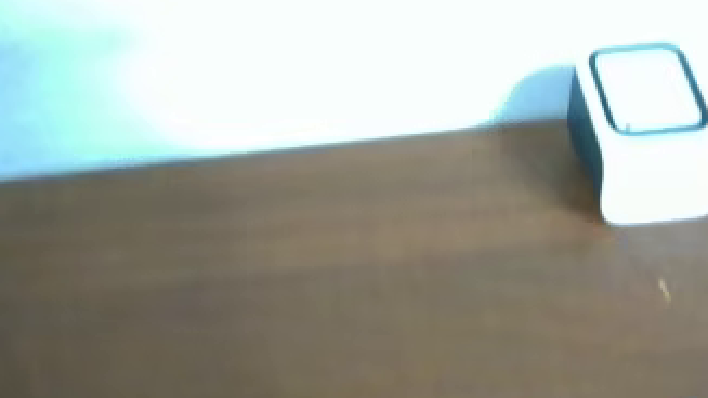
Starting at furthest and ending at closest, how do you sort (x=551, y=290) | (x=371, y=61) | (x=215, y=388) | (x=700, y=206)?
(x=371, y=61) > (x=700, y=206) > (x=551, y=290) > (x=215, y=388)

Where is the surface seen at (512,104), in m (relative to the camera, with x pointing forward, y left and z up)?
(0.634, -0.139, 0.084)

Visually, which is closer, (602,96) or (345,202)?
(602,96)

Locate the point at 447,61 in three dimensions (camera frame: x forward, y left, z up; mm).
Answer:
(601, -78, 116)

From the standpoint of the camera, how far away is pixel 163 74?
591mm

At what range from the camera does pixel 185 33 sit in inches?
22.31

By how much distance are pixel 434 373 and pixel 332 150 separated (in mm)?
249

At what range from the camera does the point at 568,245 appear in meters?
0.530

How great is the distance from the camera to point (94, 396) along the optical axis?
1.499 ft

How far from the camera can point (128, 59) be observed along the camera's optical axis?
0.580m

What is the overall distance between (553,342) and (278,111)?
0.306 meters

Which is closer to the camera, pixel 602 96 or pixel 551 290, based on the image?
pixel 551 290

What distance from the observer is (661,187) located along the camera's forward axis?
0.520m

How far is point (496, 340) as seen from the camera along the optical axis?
1.546 feet

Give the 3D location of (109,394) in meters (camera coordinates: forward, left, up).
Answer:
(0.457, 0.163, -0.130)

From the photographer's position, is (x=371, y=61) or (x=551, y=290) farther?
(x=371, y=61)

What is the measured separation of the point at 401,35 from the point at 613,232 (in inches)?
8.94

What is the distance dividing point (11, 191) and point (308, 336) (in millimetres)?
332

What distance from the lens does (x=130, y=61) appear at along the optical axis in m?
0.581

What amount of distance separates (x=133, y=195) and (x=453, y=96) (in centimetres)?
29.5

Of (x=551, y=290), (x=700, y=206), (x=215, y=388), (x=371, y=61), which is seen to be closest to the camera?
(x=215, y=388)

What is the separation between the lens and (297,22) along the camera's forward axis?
567mm

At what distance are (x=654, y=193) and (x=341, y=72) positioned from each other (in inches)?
10.42
